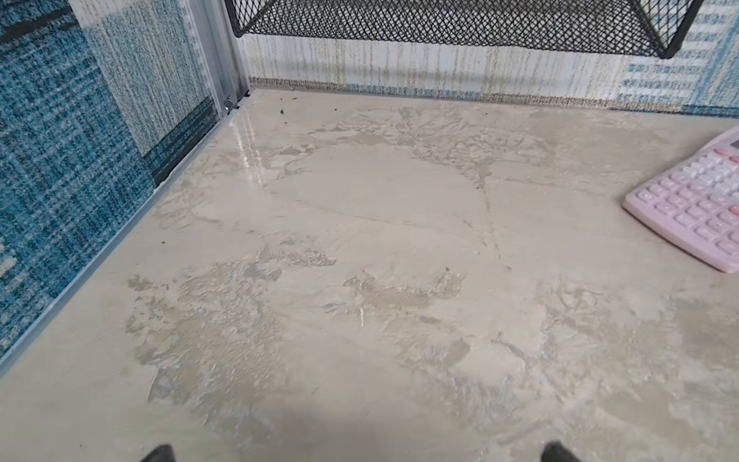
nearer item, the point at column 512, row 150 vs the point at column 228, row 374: The point at column 228, row 374.
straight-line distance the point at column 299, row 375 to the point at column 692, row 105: 46 cm.
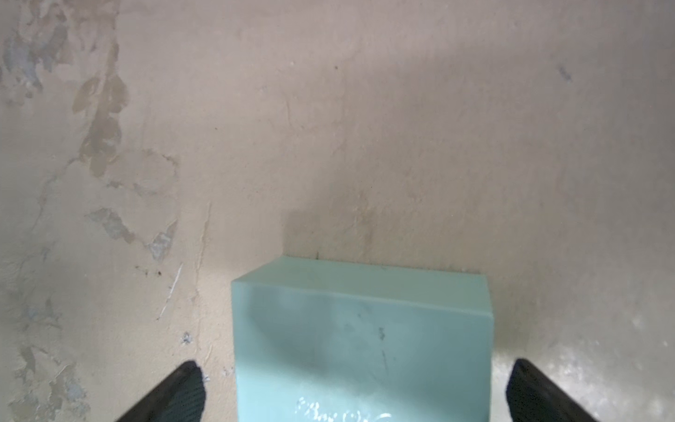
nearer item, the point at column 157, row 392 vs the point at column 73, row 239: The point at column 157, row 392.
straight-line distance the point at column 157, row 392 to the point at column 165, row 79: 15 cm.
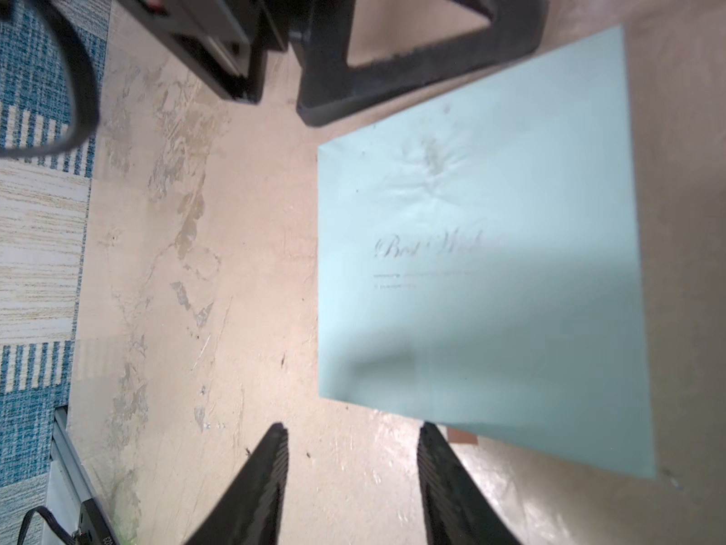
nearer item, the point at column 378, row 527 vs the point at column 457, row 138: The point at column 457, row 138.
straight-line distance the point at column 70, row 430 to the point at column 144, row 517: 29 cm.
